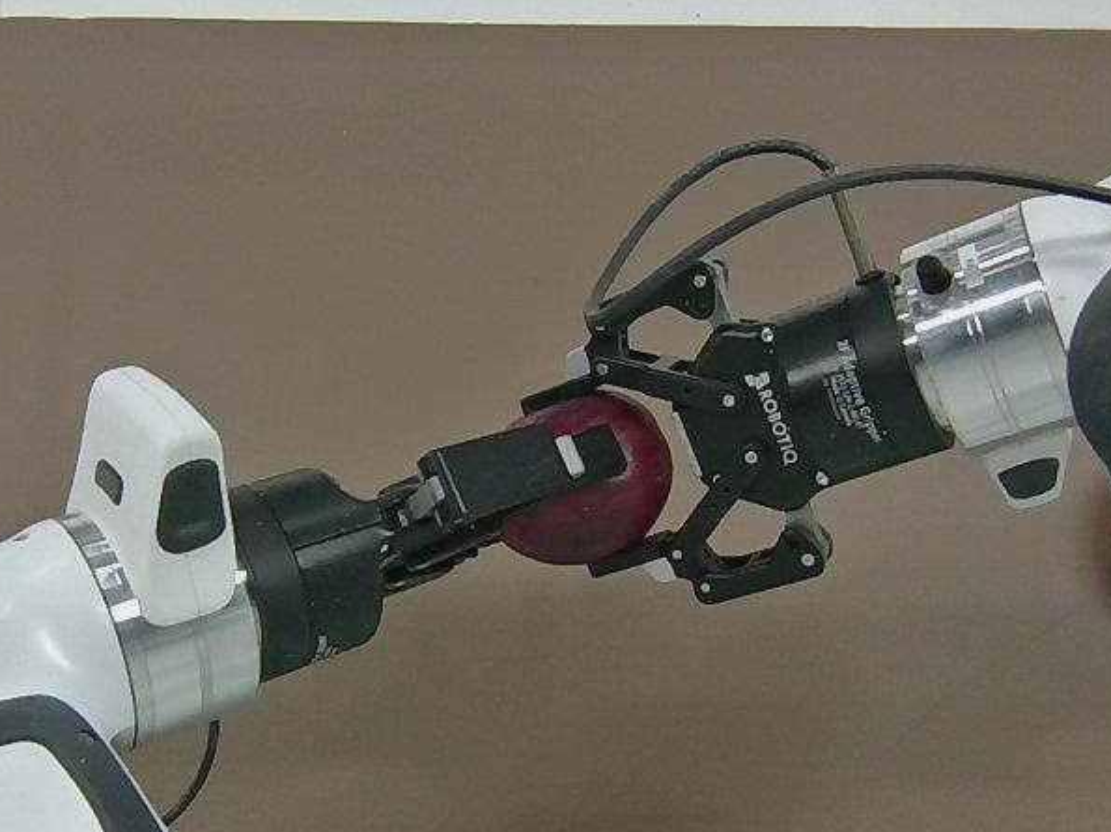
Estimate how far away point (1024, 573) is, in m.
0.884
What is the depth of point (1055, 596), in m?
0.881
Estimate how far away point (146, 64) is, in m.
0.925
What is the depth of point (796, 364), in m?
0.505
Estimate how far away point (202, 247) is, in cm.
90.1
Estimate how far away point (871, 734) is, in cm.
86.2
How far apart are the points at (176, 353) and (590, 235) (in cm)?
30.3
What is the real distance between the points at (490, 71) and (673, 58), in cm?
13.3
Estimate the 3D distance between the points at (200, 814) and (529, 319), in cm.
40.4
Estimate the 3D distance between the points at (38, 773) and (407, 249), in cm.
58.6
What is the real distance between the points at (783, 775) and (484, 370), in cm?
34.4
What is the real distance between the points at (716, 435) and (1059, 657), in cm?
45.0
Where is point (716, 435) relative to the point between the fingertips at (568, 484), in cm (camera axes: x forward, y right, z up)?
-4.6, 6.2, 1.9
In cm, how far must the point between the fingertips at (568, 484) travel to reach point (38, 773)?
27.9
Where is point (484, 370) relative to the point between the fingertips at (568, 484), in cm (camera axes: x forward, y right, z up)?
30.4, -5.2, 8.8
